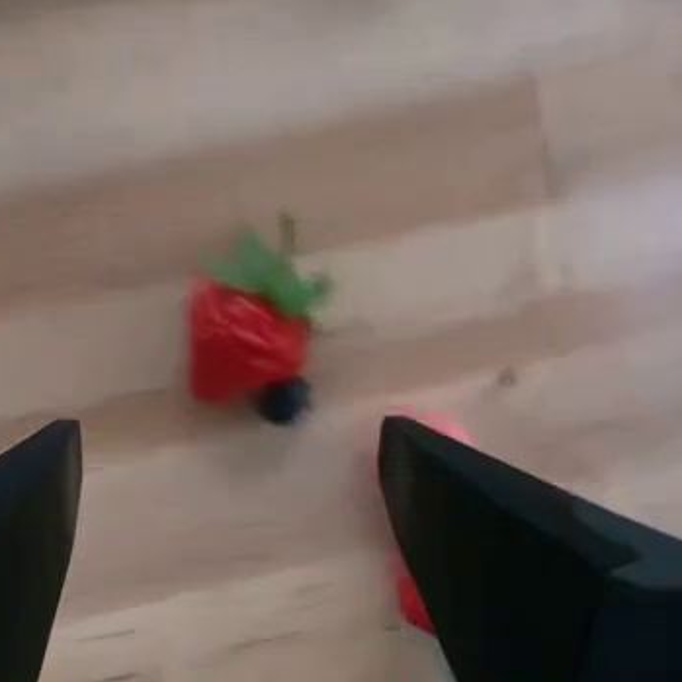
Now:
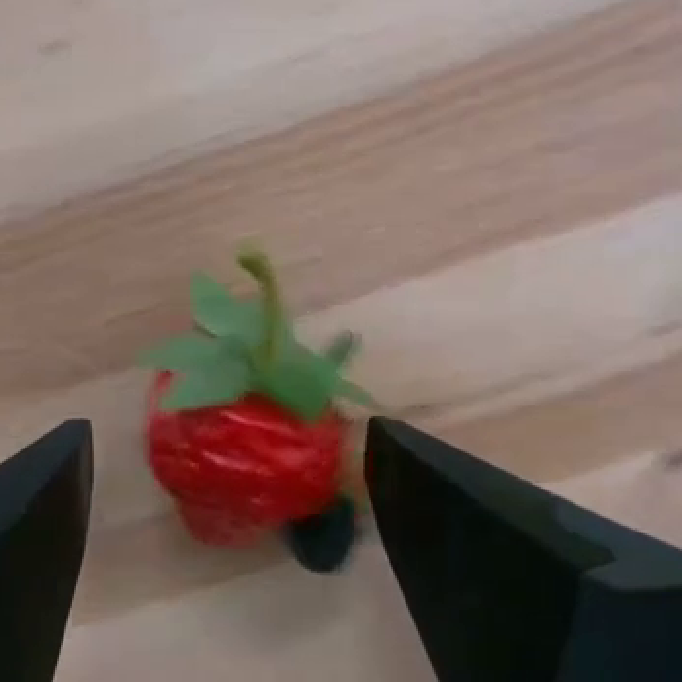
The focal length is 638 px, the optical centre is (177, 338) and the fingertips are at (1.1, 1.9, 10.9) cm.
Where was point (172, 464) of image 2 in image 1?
[209, 329]
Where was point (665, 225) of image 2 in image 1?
[515, 228]
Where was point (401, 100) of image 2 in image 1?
[351, 126]
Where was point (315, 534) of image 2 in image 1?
[280, 395]
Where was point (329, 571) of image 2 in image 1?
[283, 423]
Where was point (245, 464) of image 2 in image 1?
[254, 337]
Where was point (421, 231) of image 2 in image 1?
[357, 214]
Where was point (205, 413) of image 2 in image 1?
[235, 300]
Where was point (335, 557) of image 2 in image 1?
[288, 413]
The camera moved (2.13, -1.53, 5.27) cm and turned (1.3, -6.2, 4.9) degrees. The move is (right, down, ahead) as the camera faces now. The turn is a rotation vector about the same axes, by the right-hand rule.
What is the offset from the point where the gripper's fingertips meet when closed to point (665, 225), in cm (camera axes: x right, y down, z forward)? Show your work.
Match in image 1: (515, 228)
Lens distortion: small
With the camera's turn undone = (515, 228) rotated by (-1.3, 6.2, -4.9) degrees = (596, 203)
Disparity in x = 596 - 665 = -69 px
Pixels from centre = 596 - 177 = 419 px
Depth = (focal length * move right - pixels from centre * move ahead) / disparity = (638 * 2.13 - 419 * 5.27) / (-69) = (1358.94 - 2208.13) / (-69) = -849.19 / (-69) = 12.3 cm
Right of the camera = (x - centre x) * depth / focal length = (665 - 177) * 12.3 / 638 = 9.4 cm
Down from the camera = (y - centre y) * depth / focal length = (225 - 338) * 12.3 / 638 = -2.2 cm
From the fingertips = (right, down, depth) - fingertips = (9.4, -2.2, 12.3) - (1.1, 1.9, 10.9) = (8.3, -4.1, 1.4) cm
Between the fingers? no
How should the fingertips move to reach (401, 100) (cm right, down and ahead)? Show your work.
Match in image 1: (351, 126)
Lens distortion: small
With the camera's turn undone = (351, 126) rotated by (-1.3, 6.2, -4.9) degrees = (407, 117)
Disparity in y = 117 - 100 = 17 px
Pixels from centre = 117 - 338 = -221 px
Depth = (focal length * move down - pixels from centre * move ahead) / disparity = (638 * (-1.53) - (-221) * 5.27) / 17 = (-976.14 - (-1164.67)) / 17 = 188.53 / 17 = 11.1 cm
Right of the camera = (x - centre x) * depth / focal length = (401 - 177) * 11.1 / 638 = 3.9 cm
Down from the camera = (y - centre y) * depth / focal length = (100 - 338) * 11.1 / 638 = -4.1 cm
From the fingertips = (right, down, depth) - fingertips = (3.9, -4.1, 11.1) - (1.1, 1.9, 10.9) = (2.8, -6.0, 0.2) cm
Between the fingers? no
